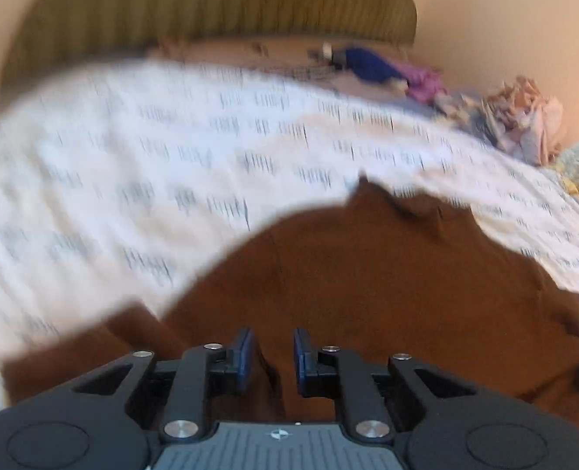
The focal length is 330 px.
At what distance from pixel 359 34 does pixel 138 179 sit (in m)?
1.47

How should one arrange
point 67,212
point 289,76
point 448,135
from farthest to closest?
1. point 289,76
2. point 448,135
3. point 67,212

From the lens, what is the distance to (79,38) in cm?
51.8

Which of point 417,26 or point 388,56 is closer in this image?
point 388,56

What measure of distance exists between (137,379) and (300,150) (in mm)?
307

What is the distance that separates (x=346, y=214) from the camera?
29.6 centimetres

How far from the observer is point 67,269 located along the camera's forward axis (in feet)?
0.59

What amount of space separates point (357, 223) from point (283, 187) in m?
0.08

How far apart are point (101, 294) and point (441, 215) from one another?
335 millimetres

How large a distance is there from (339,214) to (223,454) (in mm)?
258

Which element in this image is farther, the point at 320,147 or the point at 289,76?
the point at 289,76

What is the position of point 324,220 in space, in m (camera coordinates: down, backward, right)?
(-0.012, -0.282, 0.030)

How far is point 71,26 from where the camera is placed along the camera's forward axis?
1.591 feet

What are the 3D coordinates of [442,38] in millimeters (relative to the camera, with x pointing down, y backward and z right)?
(-1267, -1634, 979)

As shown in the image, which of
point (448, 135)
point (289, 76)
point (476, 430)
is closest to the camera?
point (476, 430)

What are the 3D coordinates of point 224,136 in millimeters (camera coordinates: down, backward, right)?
(-103, -322, -66)

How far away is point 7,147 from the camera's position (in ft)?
0.84

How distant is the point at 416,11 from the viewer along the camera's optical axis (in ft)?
5.14

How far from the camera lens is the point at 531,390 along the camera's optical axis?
0.703 feet

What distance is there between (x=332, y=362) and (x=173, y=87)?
387mm

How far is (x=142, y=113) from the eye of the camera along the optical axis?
312mm

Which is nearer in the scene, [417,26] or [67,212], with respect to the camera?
[67,212]

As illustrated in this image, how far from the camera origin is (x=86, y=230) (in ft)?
0.66
